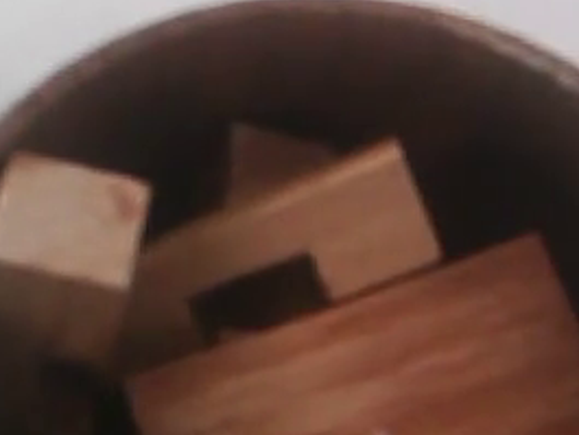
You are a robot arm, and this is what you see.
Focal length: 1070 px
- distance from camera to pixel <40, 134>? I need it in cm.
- 9.7 cm
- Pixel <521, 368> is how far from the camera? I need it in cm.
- 9.3 cm
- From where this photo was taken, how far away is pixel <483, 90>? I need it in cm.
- 10.6 cm
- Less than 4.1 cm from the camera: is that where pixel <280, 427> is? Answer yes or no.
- no
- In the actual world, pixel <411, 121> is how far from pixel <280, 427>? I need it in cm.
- 3.7 cm
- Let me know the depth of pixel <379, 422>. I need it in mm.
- 90 mm
